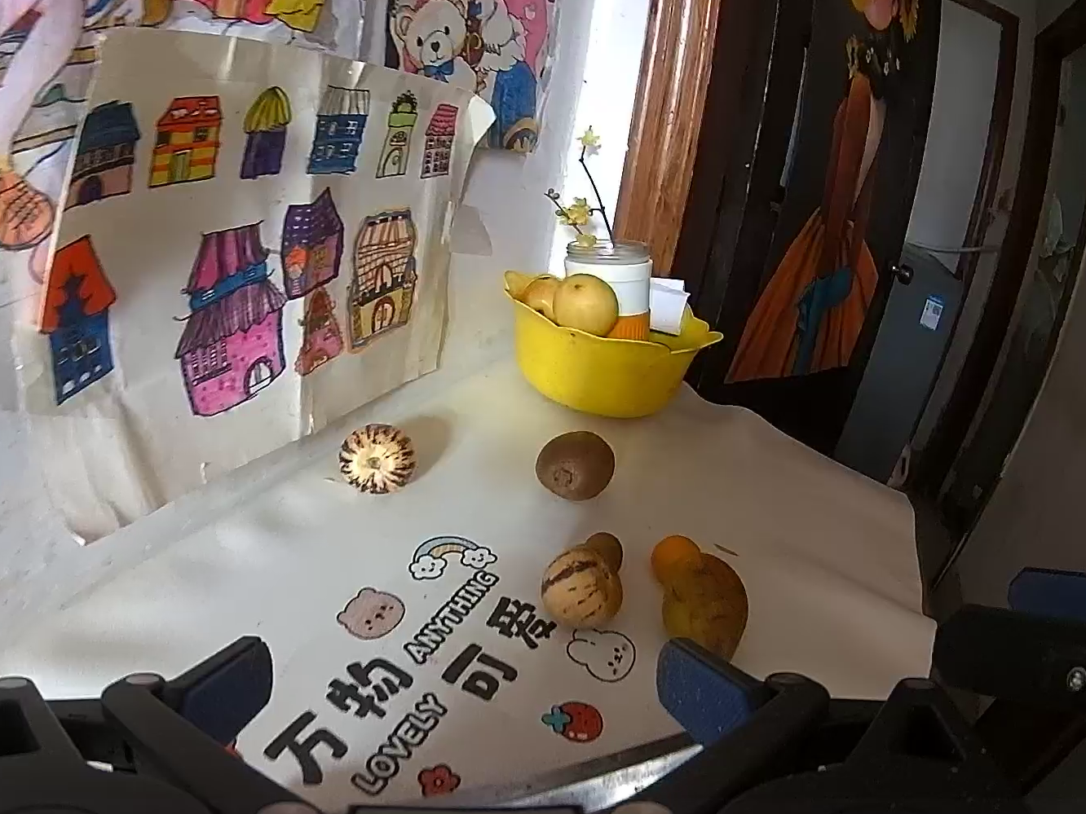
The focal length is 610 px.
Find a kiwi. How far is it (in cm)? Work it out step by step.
Position in the image: (574, 466)
Edge pixels: (544, 446), (608, 483)
Span in the image = √((608 - 544)² + (483 - 446)²) = 74 px
Actual span ≈ 5.5 cm
Distance = focal length · actual span / span in the image = 610 · 5.5 / 74 = 45.3 cm
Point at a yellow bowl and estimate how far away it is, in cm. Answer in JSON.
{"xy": [592, 374], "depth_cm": 51.9}
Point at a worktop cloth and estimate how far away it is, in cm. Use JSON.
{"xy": [818, 543], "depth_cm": 45.0}
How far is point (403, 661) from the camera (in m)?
0.31
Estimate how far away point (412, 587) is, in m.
0.36
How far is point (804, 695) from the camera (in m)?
0.09
